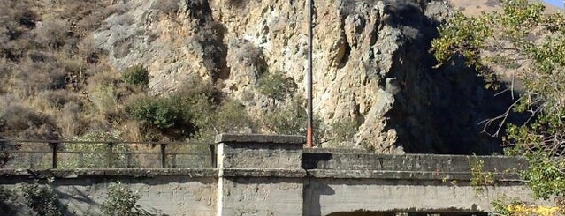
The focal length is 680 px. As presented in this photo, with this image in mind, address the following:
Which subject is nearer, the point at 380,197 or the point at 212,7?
the point at 380,197

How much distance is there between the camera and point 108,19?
34691 mm

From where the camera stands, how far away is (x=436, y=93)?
33.0 metres

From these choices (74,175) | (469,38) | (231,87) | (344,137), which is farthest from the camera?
(231,87)

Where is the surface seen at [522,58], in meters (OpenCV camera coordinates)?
(3.06, -0.63, 8.72)

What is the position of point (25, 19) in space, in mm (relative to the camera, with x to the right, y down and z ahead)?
(-12754, -4383, 33779)

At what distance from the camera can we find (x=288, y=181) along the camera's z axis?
11.9m

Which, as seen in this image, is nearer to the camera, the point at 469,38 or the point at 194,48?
the point at 469,38

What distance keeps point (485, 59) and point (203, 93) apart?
2178 centimetres

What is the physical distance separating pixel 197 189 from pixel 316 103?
1802 cm

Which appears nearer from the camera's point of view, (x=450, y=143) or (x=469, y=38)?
(x=469, y=38)

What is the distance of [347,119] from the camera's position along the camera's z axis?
90.9 feet

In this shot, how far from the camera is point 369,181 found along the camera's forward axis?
12396 millimetres

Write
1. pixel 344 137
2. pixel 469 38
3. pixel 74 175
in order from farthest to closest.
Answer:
1. pixel 344 137
2. pixel 74 175
3. pixel 469 38

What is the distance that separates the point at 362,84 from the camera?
28351 mm

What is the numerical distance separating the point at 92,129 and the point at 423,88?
14.7 m

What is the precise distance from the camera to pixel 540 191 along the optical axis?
7.97 metres

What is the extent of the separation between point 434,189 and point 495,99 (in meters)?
27.2

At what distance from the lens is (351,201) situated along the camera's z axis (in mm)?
12270

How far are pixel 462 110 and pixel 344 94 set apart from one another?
9.65 m

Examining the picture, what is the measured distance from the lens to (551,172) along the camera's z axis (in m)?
7.73

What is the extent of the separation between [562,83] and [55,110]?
23642 mm

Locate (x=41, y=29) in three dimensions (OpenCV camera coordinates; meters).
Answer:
(-11.61, -3.80, 32.90)
